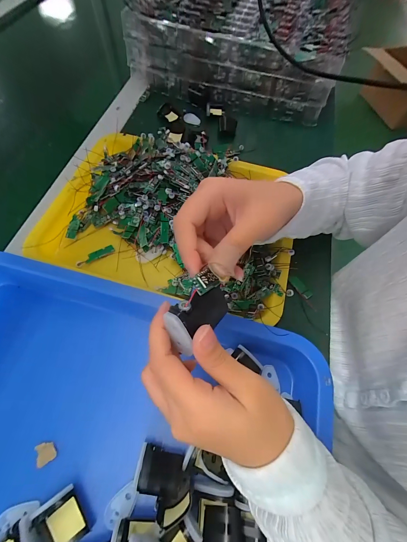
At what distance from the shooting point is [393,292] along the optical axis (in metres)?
0.223

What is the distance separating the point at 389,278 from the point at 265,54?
1.443 feet

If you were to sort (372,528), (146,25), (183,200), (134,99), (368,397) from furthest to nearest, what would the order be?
(134,99)
(146,25)
(183,200)
(368,397)
(372,528)

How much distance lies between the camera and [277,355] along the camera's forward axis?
0.903 feet

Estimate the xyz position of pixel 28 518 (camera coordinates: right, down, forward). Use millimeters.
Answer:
(-149, 211, 204)

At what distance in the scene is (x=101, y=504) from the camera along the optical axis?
219 millimetres

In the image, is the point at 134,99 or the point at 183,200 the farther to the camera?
the point at 134,99

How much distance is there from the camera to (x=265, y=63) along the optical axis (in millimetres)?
439

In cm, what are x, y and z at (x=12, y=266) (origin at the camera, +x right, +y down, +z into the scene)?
(-22.2, -0.6, 27.8)

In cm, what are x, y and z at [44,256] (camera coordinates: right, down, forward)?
(-19.3, -1.7, 29.1)

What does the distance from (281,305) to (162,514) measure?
0.730 ft

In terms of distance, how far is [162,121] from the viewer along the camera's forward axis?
1.523ft

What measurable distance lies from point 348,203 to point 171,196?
0.221 meters

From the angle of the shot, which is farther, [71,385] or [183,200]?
[183,200]

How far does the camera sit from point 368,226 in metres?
0.283

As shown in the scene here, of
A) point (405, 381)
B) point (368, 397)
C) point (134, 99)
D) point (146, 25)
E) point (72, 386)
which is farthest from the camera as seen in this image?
point (134, 99)

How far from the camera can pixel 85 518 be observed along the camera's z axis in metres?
0.214

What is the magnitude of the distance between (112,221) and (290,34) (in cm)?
45.4

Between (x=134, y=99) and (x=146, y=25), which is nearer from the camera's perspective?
(x=146, y=25)

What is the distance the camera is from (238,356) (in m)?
0.265

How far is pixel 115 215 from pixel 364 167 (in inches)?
12.71

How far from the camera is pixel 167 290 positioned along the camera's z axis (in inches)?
12.19

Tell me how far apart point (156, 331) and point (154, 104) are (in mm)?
498
